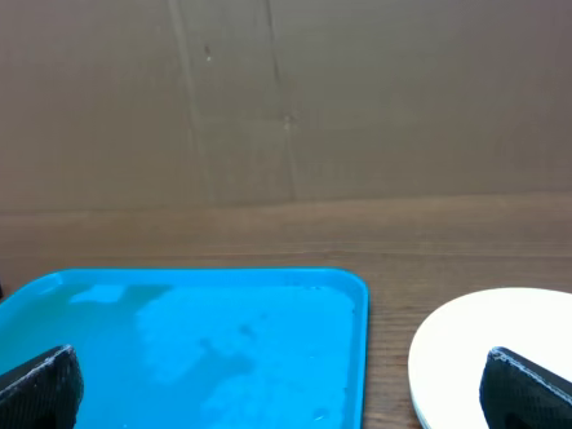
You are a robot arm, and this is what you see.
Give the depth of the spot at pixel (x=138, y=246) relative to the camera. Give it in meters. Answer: 0.598 m
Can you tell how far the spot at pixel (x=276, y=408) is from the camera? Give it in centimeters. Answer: 30.5 cm
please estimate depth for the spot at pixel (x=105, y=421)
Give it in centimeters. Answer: 31.6 cm
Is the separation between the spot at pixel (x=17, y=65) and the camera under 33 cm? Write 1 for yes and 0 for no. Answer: 0
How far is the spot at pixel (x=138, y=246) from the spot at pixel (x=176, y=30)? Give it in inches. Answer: 12.4 in
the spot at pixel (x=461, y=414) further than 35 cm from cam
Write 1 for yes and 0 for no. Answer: 0
